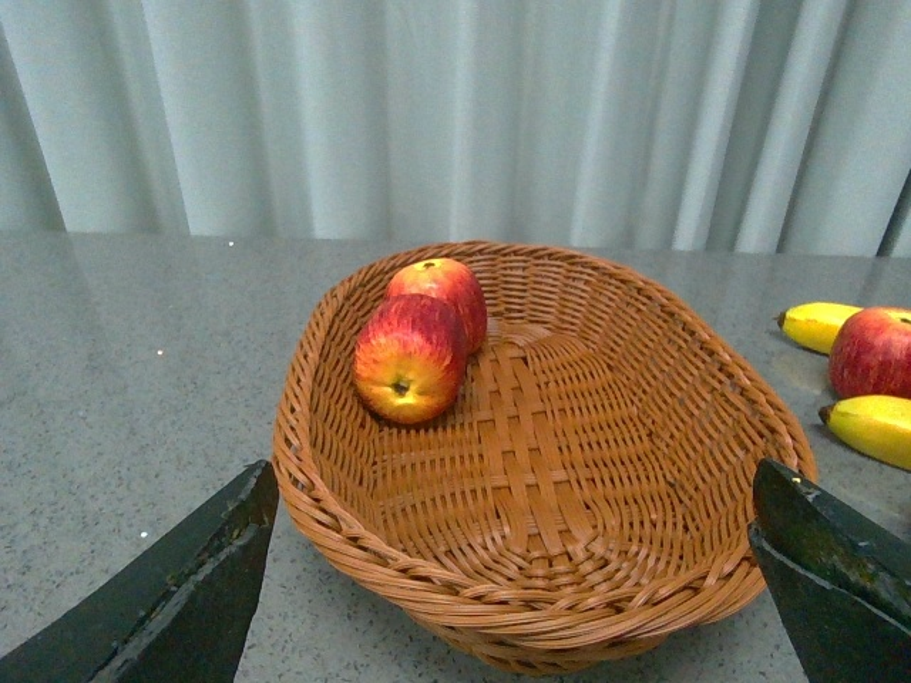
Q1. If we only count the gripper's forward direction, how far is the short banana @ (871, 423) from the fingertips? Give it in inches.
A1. around 7.3 in

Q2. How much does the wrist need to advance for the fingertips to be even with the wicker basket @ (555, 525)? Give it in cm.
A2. around 11.5 cm

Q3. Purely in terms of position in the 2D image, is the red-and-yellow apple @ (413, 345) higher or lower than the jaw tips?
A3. higher

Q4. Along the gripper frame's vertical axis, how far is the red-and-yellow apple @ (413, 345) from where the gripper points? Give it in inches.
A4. down: 3.2 in

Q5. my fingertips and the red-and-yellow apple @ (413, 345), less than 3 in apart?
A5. no

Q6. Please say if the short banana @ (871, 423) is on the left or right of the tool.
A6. right

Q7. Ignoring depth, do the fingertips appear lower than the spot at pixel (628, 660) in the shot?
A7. no

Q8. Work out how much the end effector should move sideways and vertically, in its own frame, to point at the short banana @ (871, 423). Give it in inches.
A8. right: 9.3 in and down: 5.2 in

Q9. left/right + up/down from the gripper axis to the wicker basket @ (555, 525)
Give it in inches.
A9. right: 1.5 in and down: 5.5 in

